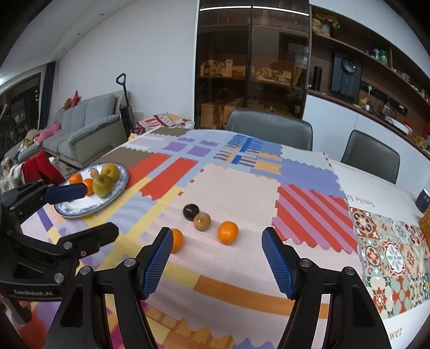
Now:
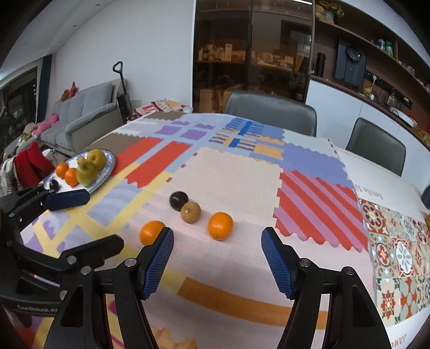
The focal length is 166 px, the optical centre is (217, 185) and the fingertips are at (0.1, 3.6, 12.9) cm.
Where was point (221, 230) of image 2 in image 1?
[228, 235]
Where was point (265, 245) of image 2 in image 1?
[265, 245]
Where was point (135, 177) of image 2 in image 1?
[148, 190]
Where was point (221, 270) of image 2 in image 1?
[229, 269]
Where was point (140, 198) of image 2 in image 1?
[155, 210]
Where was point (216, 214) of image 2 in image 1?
[224, 223]
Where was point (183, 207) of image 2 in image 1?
[195, 217]
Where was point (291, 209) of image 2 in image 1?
[287, 218]
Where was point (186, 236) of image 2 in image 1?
[199, 241]
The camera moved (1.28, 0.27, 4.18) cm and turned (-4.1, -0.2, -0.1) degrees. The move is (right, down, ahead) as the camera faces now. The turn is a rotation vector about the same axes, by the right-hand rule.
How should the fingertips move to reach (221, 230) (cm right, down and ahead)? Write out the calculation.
Match in image 1: (228, 235)
Lens distortion: small
Without the rotation = (228, 235) rotated by (4.1, 0.2, 0.1) degrees = (228, 222)
Shift in y = 222 - 230 = -8 px, too small to triangulate
Depth by eye ~ 18.6 cm
Right of the camera ~ 0.4 cm
Down from the camera ~ 5.2 cm
From the fingertips = (right, down, depth) - fingertips = (0.4, 5.2, 18.6) - (0.1, 3.6, 12.9) = (0.3, 1.6, 5.7) cm
Would closing now pinch that exact spot? no
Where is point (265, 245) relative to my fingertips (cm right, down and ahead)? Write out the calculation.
Match in image 1: (265, 245)
Lens distortion: too large to triangulate
Depth by eye ~ 10.9 cm
Right of the camera ~ 3.4 cm
Down from the camera ~ 4.3 cm
From the fingertips = (right, down, depth) - fingertips = (3.4, 4.3, 10.9) - (0.1, 3.6, 12.9) = (3.3, 0.7, -2.0) cm
Would closing now pinch that exact spot? maybe
